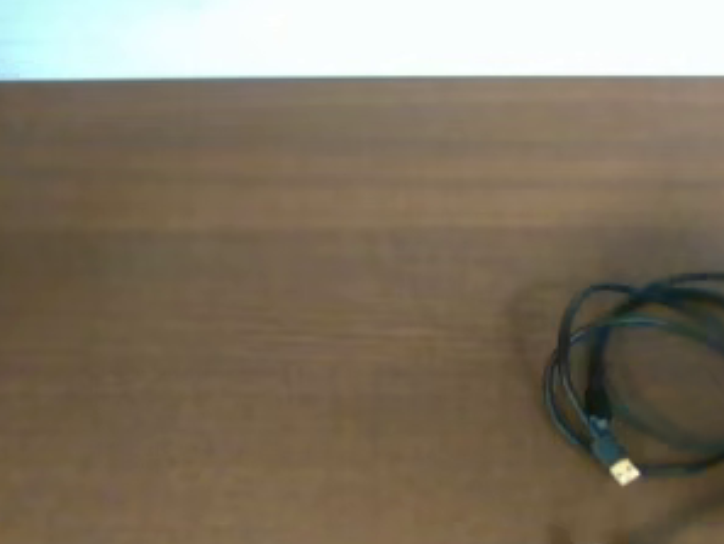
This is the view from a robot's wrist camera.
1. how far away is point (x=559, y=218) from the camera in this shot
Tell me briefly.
The distance from the camera to point (x=559, y=218) is 21.9 inches.
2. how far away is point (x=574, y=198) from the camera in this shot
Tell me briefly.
The distance from the camera to point (x=574, y=198) is 22.3 inches.
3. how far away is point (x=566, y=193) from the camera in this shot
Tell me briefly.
The distance from the camera to point (x=566, y=193) is 22.4 inches.
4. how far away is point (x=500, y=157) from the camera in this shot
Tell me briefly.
The distance from the camera to point (x=500, y=157) is 23.2 inches.
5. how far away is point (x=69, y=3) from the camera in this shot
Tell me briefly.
The distance from the camera to point (x=69, y=3) is 23.7 inches.
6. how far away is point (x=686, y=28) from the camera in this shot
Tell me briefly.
The distance from the camera to point (x=686, y=28) is 23.3 inches.
